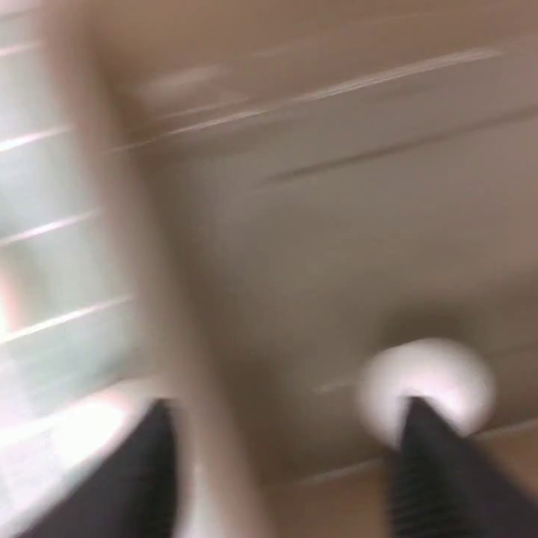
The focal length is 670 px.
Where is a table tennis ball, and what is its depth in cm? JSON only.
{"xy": [430, 368], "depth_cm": 25.6}
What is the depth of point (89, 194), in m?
0.287
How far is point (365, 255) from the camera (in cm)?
28.9
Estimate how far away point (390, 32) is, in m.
0.300
